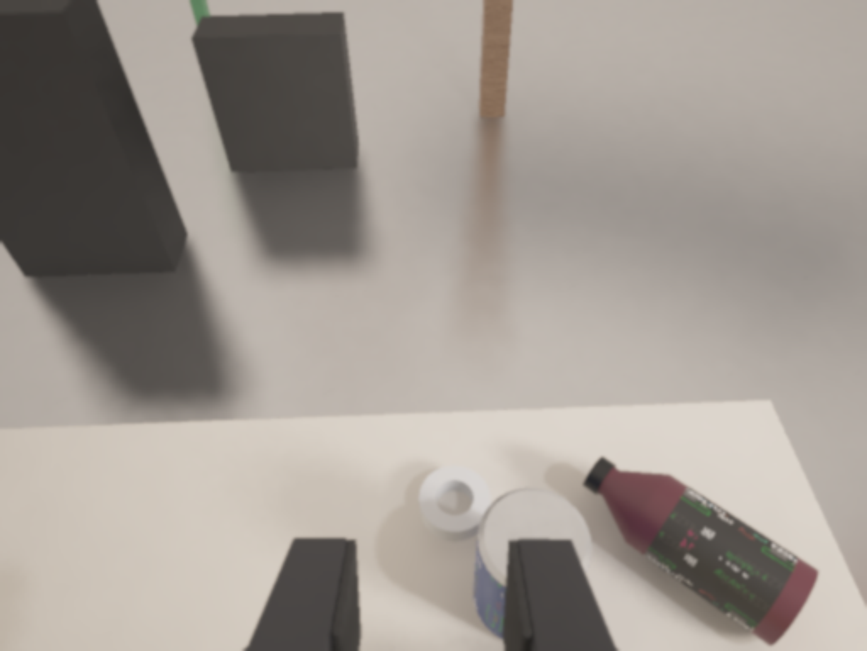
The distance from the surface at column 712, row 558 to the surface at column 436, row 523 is 8 inches.
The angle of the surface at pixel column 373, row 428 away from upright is 90 degrees.
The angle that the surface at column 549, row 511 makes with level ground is 0 degrees.
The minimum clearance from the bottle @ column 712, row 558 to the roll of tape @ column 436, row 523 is 3 inches.
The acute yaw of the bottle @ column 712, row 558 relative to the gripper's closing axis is 41 degrees.
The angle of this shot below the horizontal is 48 degrees.
